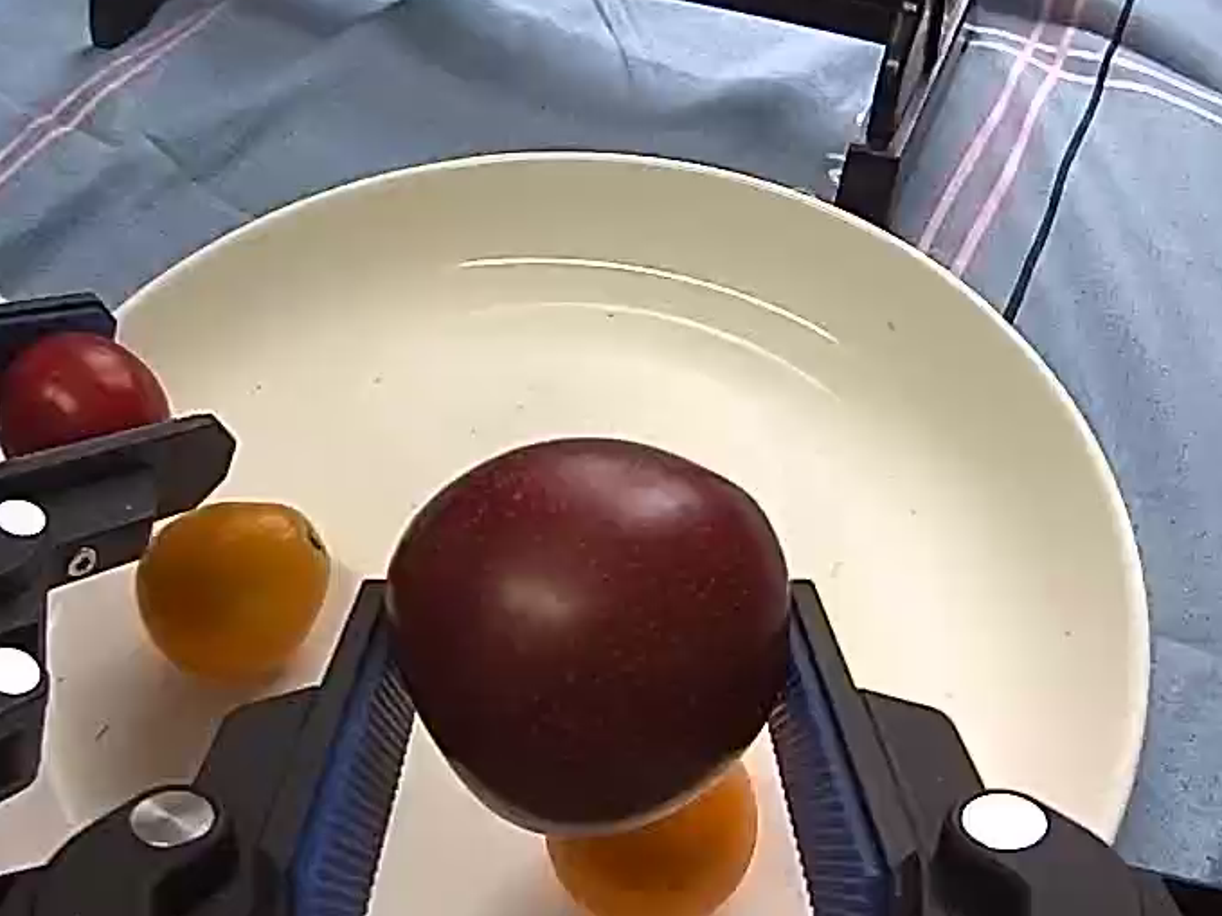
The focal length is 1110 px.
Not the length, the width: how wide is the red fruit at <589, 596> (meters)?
0.038

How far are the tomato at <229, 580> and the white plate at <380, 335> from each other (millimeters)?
99

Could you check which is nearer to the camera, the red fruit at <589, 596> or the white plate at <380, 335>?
red fruit

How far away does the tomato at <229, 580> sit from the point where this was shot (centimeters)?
21.0

